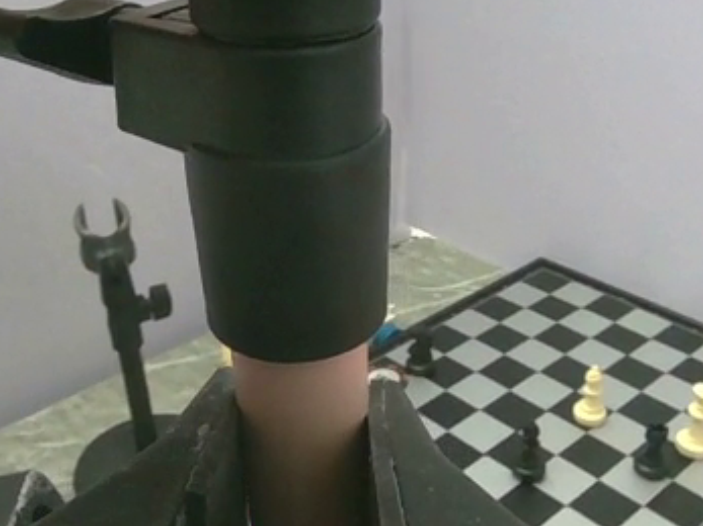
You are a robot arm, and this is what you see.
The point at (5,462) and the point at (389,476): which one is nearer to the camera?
The point at (389,476).
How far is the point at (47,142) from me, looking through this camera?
69.8 cm.
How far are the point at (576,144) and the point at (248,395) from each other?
74.4 cm.
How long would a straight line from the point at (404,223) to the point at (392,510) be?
94.5 cm.
